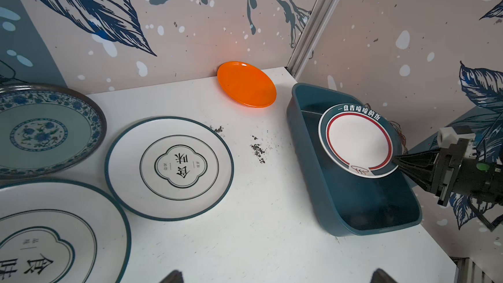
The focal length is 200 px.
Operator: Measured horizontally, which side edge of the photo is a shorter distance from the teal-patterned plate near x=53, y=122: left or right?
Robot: Left
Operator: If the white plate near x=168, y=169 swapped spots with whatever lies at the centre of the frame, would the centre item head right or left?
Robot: Left
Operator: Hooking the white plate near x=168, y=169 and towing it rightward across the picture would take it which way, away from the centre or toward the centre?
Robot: Toward the centre
